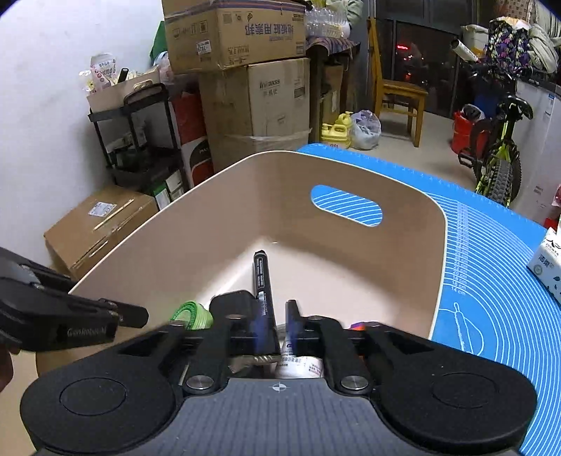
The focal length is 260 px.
Question: How far off is the point at column 457, row 312 from the point at column 311, row 345 (inches)? A rough figure will do.
Answer: 10 inches

Question: If I'm looking through this camera, how far away is the point at column 318, row 296 (inches)? A rough figure will do.
Answer: 11 inches

Question: How far off is the point at column 278, row 232 from whoever took this picture (inches)? A rough figure will do.
Answer: 13 inches

